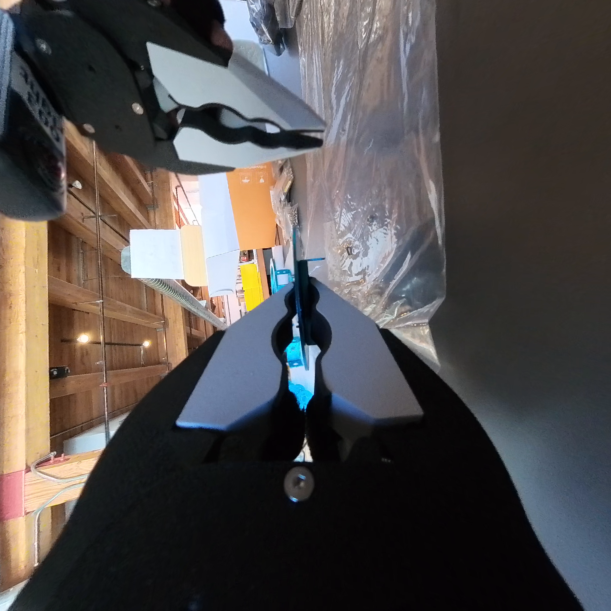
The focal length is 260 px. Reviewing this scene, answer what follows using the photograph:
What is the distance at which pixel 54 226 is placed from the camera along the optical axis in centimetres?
369.8

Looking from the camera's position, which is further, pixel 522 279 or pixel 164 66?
pixel 164 66

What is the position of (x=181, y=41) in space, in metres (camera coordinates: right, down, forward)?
(-0.062, -0.132, 0.128)

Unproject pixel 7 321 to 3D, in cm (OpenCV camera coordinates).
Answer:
(-255.8, 14.1, 220.0)

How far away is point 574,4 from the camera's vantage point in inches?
2.19

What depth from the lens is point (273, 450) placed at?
0.082 m

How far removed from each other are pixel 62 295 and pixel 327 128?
14.258 feet

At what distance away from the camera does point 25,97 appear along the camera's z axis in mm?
124

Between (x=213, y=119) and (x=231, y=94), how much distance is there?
0.034 m

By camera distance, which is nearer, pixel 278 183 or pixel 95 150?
pixel 278 183

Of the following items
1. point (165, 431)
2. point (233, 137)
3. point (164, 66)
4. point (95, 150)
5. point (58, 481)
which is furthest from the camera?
point (95, 150)

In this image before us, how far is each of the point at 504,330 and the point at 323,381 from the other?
0.195ft

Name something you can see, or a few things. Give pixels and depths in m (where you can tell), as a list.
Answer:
- clear bag (373, 165)
- teal round metal plate (298, 266): 0.113 m

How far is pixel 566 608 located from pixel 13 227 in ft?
11.930

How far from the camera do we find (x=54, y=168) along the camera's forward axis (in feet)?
0.434

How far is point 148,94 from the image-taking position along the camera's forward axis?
15.3 cm

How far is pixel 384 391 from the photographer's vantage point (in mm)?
73

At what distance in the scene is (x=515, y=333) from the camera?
78 millimetres
